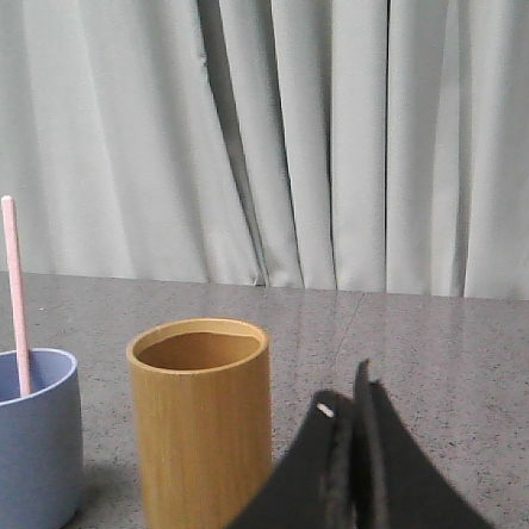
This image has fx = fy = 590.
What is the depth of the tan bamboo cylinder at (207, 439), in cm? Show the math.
Physical size ≈ 7.4 cm
Edge pixels: (139, 447), (269, 433)
Size in pixels = sqrt((269 - 139)^2 + (447 - 433)^2) = 131 px
Distance from the camera = focal length * physical size / size in pixels = 590 * 7.4 / 131 = 33.3 cm
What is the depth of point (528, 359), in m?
0.623
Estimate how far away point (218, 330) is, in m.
0.386
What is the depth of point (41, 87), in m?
0.851
